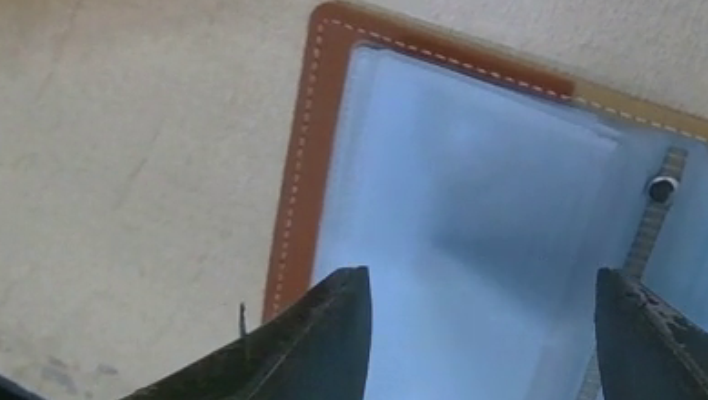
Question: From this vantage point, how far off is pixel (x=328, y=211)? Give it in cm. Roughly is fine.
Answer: 19 centimetres

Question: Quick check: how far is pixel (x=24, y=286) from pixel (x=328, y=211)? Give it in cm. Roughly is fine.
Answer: 11 centimetres

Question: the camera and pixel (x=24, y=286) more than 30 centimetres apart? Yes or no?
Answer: no

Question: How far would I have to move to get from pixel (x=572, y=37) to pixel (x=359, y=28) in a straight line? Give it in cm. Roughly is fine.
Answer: 5 centimetres

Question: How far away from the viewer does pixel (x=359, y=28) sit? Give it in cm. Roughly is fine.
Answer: 17 centimetres

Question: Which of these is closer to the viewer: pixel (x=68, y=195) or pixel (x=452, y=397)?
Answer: pixel (x=452, y=397)

